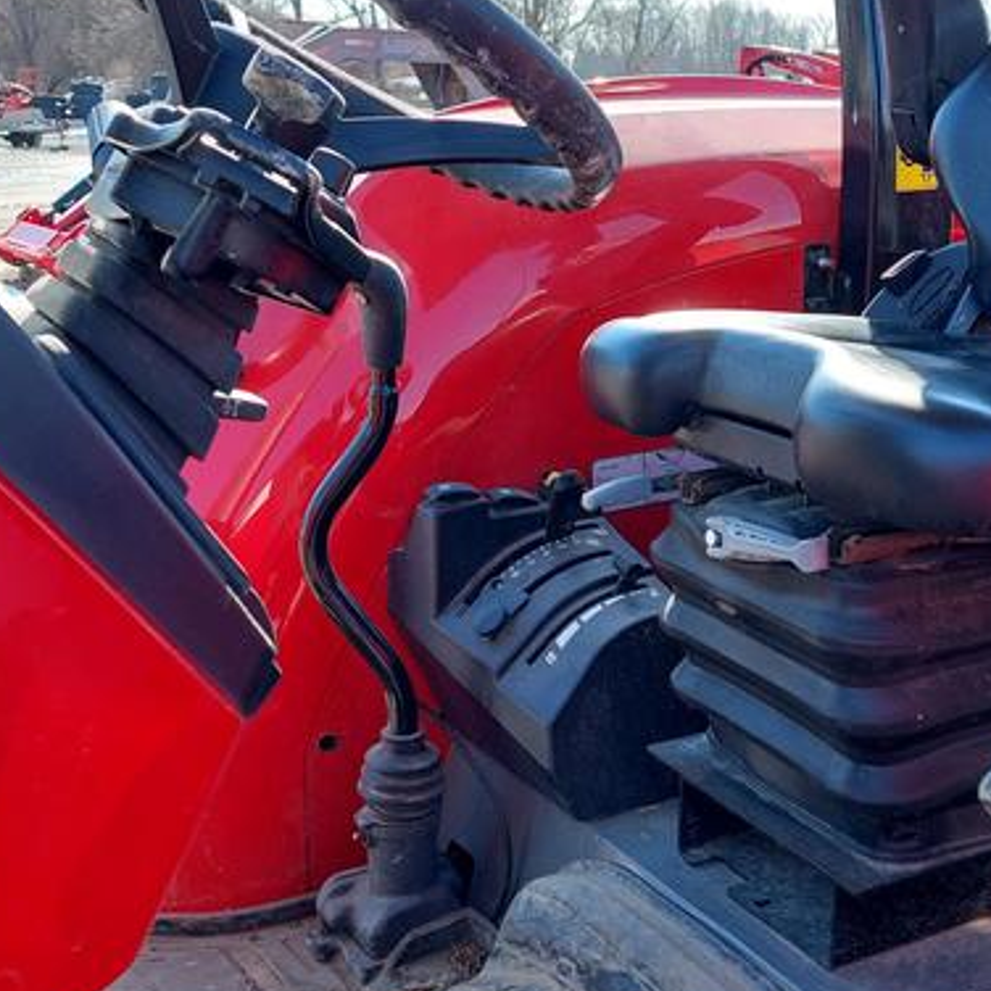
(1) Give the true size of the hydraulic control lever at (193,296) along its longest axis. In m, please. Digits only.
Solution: 0.44
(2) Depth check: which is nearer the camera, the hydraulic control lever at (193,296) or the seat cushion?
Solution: hydraulic control lever
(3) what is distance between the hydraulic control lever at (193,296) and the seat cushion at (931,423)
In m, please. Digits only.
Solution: 0.52
